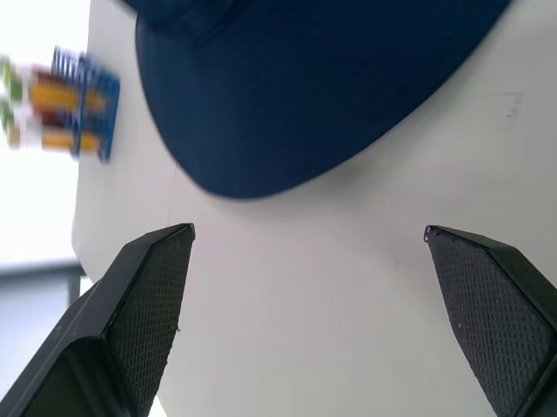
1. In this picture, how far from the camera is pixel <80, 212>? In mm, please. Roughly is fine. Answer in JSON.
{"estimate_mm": 695}
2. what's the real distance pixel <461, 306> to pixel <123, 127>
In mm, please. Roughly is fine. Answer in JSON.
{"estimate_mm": 507}
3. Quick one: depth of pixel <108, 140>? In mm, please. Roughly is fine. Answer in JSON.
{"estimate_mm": 523}
